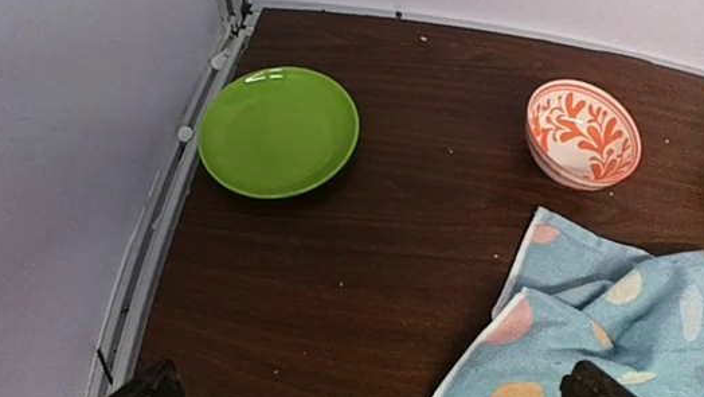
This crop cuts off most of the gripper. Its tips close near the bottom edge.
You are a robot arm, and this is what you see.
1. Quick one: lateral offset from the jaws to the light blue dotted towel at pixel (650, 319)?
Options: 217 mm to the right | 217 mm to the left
217 mm to the right
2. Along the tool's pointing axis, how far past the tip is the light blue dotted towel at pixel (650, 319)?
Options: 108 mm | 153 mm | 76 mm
153 mm
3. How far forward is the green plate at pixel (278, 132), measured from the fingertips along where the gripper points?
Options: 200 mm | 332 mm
332 mm
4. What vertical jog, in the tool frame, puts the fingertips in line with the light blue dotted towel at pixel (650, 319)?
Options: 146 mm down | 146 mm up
146 mm down
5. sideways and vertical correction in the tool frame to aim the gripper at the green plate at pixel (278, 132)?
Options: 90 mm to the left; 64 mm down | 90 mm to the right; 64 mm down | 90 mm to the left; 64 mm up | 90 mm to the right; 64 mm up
90 mm to the left; 64 mm down
